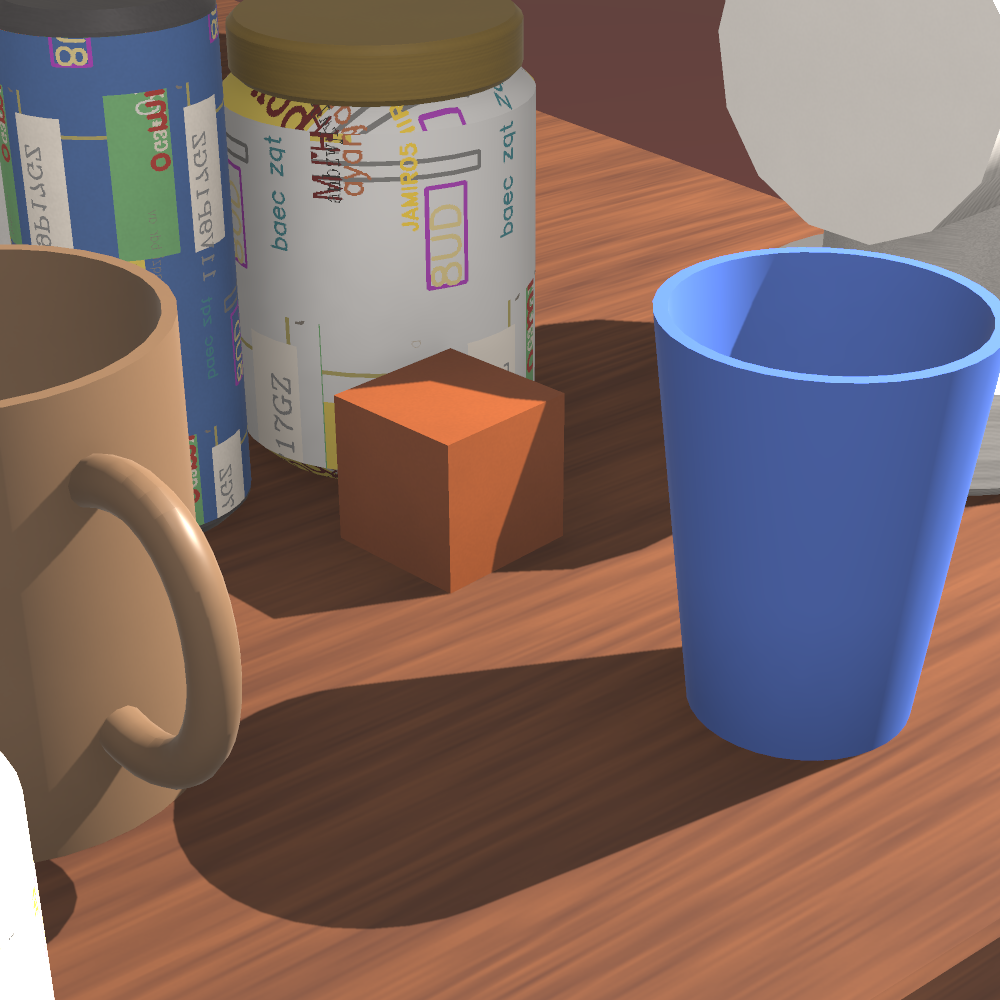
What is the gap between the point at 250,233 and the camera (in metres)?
0.49

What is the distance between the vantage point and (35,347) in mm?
404

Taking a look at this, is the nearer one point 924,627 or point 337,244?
point 924,627

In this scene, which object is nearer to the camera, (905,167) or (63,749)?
(63,749)

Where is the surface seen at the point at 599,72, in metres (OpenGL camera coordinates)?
(0.201, 0.862, -3.862)

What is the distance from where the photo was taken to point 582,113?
3.61 meters

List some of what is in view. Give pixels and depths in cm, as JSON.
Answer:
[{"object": "mug", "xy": [90, 568], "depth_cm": 35.0}, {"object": "jar", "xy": [375, 200], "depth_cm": 46.7}]

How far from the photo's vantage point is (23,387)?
0.41 metres

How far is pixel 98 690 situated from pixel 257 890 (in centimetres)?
4.8

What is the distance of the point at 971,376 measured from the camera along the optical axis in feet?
1.17

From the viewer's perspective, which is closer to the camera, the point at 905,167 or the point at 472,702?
the point at 472,702

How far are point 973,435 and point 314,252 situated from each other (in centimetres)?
18.1

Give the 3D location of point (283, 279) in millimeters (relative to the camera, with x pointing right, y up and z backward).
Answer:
(-55, 56, -485)

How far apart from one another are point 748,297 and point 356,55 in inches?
4.60

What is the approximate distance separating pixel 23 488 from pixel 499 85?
0.19 meters

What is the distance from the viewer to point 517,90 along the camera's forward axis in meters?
0.48

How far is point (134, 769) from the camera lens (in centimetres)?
36.0

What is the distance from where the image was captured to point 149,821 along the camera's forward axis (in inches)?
15.03
